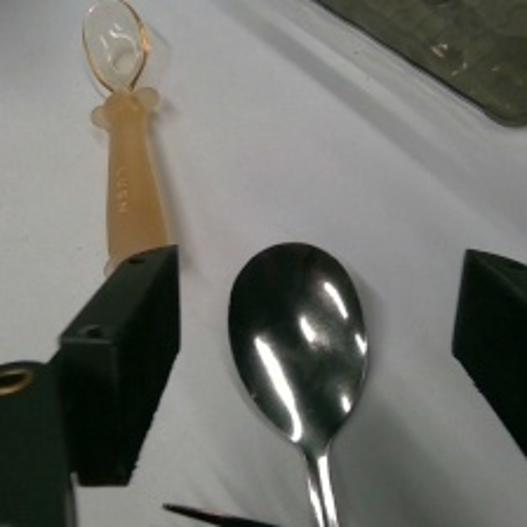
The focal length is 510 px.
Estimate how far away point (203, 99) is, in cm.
19.7
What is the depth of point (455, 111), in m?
0.173
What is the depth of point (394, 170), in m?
0.166
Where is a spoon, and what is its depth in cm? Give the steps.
Position in the image: (297, 321)
Opposite edges: (245, 384), (361, 384)
Size in pixels = 361 - 245 = 116 px
True size ≈ 2.9 cm
Depth = focal length × true size / size in pixels = 510 × 2.9 / 116 = 12.8 cm
